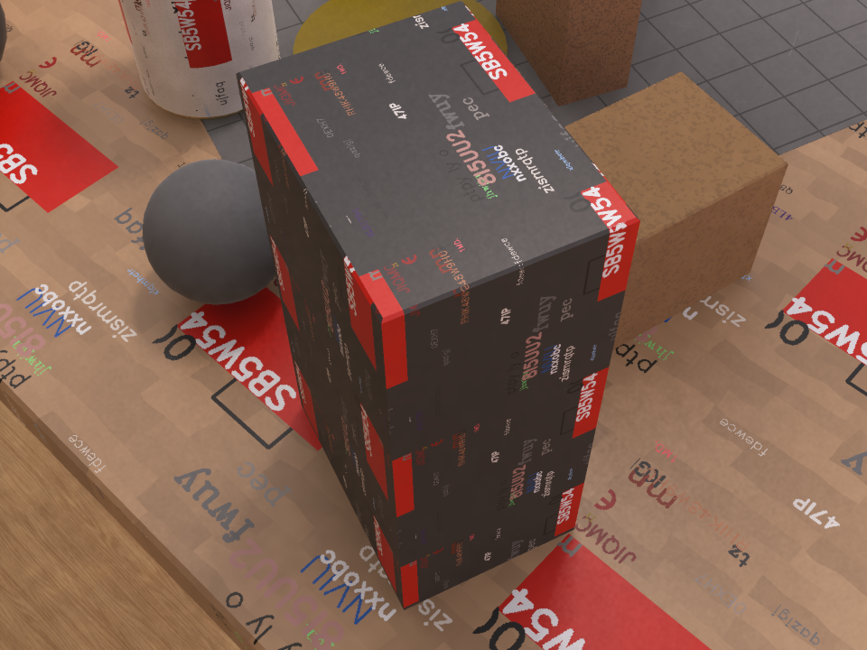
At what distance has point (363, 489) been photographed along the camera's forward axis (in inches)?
13.88

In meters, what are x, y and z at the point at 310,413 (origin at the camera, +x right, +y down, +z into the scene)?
(-0.045, 0.032, 0.403)

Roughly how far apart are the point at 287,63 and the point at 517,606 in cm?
19.5

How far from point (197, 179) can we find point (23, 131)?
0.145 metres

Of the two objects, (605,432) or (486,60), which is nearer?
(486,60)

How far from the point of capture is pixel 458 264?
0.247 metres

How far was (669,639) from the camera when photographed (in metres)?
0.364

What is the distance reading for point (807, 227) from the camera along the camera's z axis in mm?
470

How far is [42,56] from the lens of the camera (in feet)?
1.769

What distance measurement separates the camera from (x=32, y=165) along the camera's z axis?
19.50 inches

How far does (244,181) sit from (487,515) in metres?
0.161

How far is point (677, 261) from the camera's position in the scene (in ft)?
1.340

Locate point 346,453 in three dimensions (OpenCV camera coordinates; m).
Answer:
(-0.028, 0.042, 0.358)

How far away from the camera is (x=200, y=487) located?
39.9 centimetres

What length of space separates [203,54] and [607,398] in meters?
0.227

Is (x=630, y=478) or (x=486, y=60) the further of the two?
(x=630, y=478)
